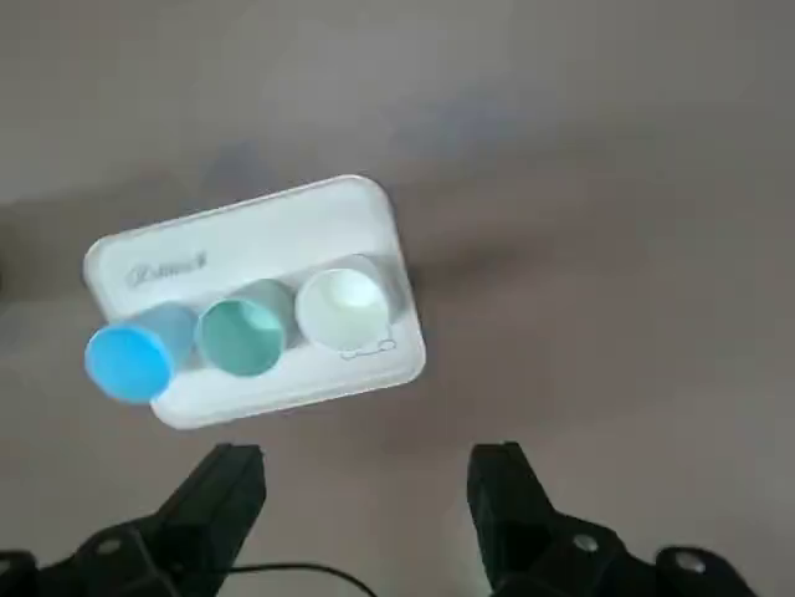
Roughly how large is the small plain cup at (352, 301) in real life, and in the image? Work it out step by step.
Physical size ≈ 9.1 cm
Edge pixels: (299, 327), (385, 287)
Size in pixels = √((385 - 299)² + (327 - 287)²) = 95 px
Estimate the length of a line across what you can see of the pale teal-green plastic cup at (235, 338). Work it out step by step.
Physical size ≈ 9.5 cm
Edge pixels: (202, 355), (292, 310)
Size in pixels = √((292 - 202)² + (355 - 310)²) = 101 px
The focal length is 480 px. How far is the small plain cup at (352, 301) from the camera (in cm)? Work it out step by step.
Distance from the camera = focal length × physical size / size in pixels = 480 × 9.1 / 95 = 46.0 cm
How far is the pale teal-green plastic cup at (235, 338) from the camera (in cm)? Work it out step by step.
Distance from the camera = focal length × physical size / size in pixels = 480 × 9.5 / 101 = 45.1 cm
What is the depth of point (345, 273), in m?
0.475
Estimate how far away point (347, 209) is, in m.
0.453
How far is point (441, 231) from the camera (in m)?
0.462
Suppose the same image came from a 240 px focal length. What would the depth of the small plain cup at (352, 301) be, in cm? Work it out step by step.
Distance from the camera = focal length × physical size / size in pixels = 240 × 9.1 / 95 = 23.0 cm
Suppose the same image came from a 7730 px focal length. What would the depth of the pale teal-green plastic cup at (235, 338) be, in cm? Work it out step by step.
Distance from the camera = focal length × physical size / size in pixels = 7730 × 9.5 / 101 = 727.1 cm
